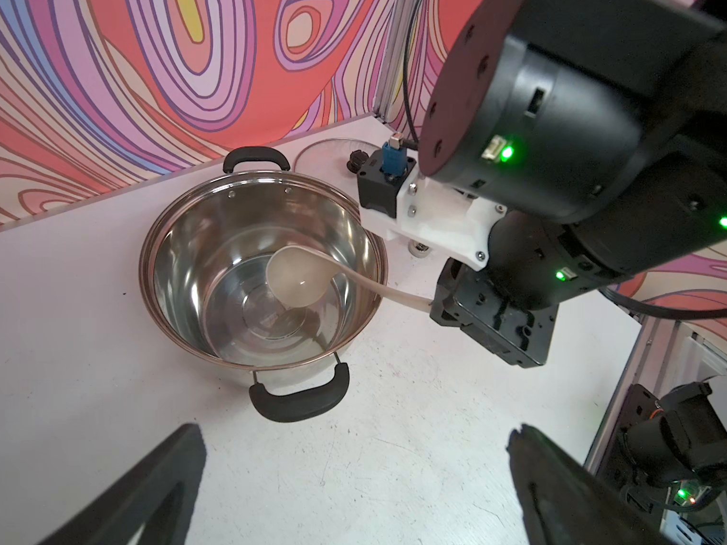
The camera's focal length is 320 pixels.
(1) Compute the depth of point x=648, y=443 in camera coordinates. Round it.
Solution: Around 38 centimetres.
(2) Can you see whether point x=375, y=270 or point x=627, y=131 is farther from the camera?
Solution: Point x=375, y=270 is deeper.
(3) Given 27 centimetres, is point x=201, y=298 nearer the camera than that? (Y/N)
Solution: N.
(4) From where this photo was taken, how far away is point x=230, y=258? Round it.
Solution: The camera is 44 centimetres from point x=230, y=258.
(5) Compute the depth of point x=352, y=208 in camera coordinates. Round it.
Solution: I'd say 43 centimetres.
(6) How far away from the viewer does point x=16, y=480 sit? Round it.
Solution: Maybe 29 centimetres.
